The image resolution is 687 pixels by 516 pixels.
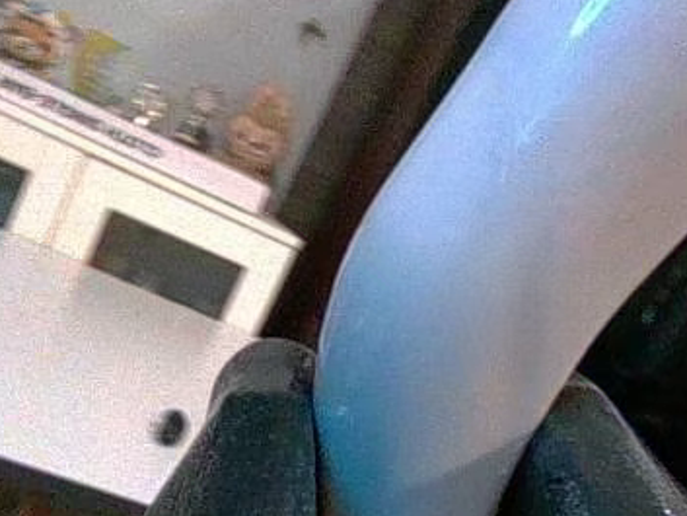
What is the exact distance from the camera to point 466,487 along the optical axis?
0.069m

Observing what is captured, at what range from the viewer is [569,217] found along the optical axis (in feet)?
0.207

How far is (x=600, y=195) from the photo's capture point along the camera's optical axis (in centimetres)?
6.3

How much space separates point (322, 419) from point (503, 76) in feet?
0.111

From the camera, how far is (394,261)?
0.067 metres

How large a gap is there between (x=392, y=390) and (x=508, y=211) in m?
0.018

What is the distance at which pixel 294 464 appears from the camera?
6.3 centimetres

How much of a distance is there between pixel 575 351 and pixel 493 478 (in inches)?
0.52

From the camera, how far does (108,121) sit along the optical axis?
1214 mm

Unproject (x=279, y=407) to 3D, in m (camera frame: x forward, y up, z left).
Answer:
(0.069, -0.013, 0.006)

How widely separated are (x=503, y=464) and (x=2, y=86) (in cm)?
117.0

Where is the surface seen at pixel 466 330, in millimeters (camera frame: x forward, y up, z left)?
(65, -6, -10)

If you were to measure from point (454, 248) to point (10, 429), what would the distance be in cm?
57.1

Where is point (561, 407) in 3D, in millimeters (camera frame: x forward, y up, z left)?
(73, -14, -20)

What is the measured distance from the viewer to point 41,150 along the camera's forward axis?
1107 millimetres

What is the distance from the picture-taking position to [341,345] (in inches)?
2.78

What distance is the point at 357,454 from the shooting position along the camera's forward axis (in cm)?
7.0
